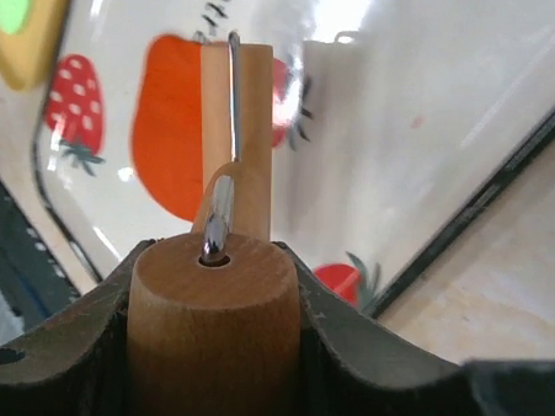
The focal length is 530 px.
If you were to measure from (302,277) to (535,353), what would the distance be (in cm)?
14.7

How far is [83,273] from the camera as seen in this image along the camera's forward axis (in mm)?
427

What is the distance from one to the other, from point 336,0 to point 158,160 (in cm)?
15.3

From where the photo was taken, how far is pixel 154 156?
32.8cm

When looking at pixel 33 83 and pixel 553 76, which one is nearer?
pixel 553 76

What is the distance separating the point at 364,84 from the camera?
230mm

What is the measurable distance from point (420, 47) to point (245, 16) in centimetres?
9.2

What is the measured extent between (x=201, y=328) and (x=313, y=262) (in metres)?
0.190

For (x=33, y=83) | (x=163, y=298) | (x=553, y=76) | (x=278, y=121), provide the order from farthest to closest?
1. (x=33, y=83)
2. (x=278, y=121)
3. (x=553, y=76)
4. (x=163, y=298)

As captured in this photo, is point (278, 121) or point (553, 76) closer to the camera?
point (553, 76)

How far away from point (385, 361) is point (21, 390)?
0.180ft

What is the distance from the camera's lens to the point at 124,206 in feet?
1.187

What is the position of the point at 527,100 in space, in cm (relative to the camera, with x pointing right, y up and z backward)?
(8.8, 3.9, -19.4)

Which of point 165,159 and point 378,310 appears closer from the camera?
point 378,310

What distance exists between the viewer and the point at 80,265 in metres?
0.428

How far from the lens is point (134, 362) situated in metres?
0.070

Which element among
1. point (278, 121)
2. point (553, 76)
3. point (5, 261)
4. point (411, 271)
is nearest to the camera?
point (553, 76)

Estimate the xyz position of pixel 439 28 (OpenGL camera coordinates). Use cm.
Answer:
(6.2, 6.9, -20.5)

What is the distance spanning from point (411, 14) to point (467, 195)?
0.244ft

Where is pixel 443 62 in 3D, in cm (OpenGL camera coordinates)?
(6.3, 5.6, -20.8)

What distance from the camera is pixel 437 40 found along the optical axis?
8.14 inches

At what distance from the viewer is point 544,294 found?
21.1 cm

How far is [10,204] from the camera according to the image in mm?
482
